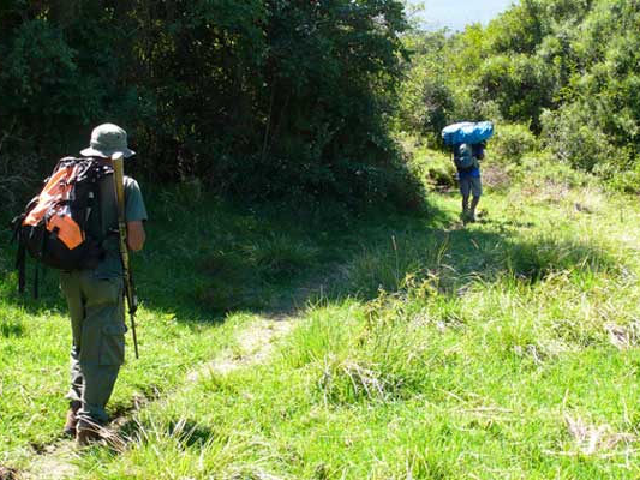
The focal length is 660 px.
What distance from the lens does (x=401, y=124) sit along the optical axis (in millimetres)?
19071

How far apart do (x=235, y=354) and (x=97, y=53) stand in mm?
4631

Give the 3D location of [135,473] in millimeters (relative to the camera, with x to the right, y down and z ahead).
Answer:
(-993, 1255, 3569)

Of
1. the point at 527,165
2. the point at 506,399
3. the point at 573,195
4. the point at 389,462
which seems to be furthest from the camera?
the point at 527,165

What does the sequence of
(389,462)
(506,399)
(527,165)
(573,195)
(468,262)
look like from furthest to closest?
1. (527,165)
2. (573,195)
3. (468,262)
4. (506,399)
5. (389,462)

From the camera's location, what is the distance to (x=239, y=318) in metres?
6.70

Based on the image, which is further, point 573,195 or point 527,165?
point 527,165

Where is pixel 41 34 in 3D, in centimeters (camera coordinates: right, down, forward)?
(-307, -227, 734)

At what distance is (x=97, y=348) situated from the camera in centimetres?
407

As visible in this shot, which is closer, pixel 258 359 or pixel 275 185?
pixel 258 359

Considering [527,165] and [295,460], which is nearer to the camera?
[295,460]

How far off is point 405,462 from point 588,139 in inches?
661

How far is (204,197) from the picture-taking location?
9681mm

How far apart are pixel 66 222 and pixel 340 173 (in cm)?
750

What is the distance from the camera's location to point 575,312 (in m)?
5.93

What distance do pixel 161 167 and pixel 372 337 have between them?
601 centimetres

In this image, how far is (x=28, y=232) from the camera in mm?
3908

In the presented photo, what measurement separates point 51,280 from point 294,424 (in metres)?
3.58

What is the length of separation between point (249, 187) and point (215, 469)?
23.1 feet

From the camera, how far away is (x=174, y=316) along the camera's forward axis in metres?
6.57

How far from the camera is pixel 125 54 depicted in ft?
29.3

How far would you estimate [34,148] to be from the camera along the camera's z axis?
8.02 meters

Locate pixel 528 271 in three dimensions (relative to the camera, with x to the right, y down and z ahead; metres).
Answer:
(2.33, 0.36, 7.38)
